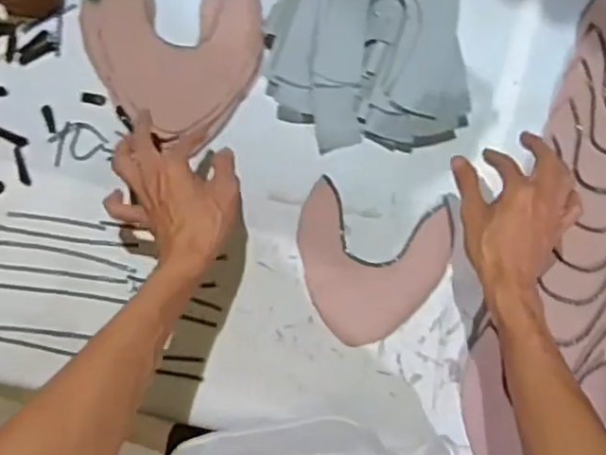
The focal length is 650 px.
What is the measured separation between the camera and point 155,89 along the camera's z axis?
0.724 m

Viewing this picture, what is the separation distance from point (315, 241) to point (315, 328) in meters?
0.095

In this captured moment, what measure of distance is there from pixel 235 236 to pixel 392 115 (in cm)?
21.1

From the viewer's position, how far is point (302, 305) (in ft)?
2.333

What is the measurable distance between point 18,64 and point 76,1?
0.091 metres

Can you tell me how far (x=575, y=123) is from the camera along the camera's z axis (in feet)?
2.302

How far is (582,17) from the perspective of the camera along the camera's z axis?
70.9 centimetres

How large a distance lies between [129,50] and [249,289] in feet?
0.934

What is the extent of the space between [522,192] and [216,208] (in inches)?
10.66

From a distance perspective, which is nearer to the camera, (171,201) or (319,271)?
(171,201)

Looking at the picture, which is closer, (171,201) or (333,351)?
(171,201)

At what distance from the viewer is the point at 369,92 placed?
69.0cm

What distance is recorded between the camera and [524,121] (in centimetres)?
70.8

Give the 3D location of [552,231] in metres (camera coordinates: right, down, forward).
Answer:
(0.232, 0.003, 0.582)

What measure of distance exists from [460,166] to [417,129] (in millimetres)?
85

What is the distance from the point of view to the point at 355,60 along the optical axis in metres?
0.684

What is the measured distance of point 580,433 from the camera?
0.459 meters

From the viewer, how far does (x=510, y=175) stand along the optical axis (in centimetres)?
58.5

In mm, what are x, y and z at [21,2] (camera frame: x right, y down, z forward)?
(-281, -227, 710)

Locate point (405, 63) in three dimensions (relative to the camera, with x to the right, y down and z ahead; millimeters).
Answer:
(107, -167, 669)
